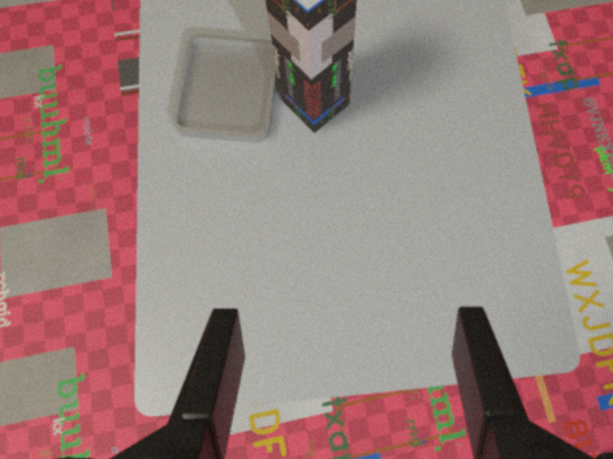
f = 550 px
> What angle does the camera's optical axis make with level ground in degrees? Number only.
73
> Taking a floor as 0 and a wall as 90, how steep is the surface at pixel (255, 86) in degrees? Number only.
0
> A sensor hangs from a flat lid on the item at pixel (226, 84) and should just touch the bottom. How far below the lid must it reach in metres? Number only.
0.008
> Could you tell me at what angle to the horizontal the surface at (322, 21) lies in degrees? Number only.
90
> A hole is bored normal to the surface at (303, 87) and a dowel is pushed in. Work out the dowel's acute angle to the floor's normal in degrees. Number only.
90
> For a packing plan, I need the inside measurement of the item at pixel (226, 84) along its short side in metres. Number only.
0.076
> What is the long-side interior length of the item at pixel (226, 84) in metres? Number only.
0.091
